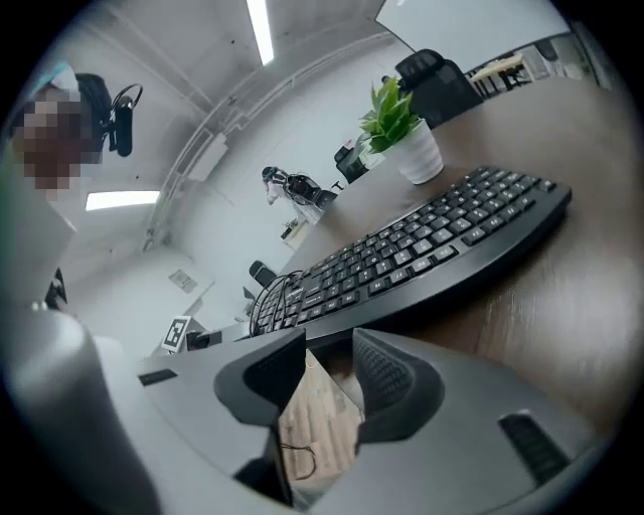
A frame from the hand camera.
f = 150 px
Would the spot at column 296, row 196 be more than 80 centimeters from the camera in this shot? Yep
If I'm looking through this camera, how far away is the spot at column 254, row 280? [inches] Roughly 135.0 inches from the viewpoint.
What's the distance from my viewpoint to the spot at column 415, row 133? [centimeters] Looks like 17.9 centimeters.
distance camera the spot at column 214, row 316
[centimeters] About 261.9 centimeters.
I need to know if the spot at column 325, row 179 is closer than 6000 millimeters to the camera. Yep
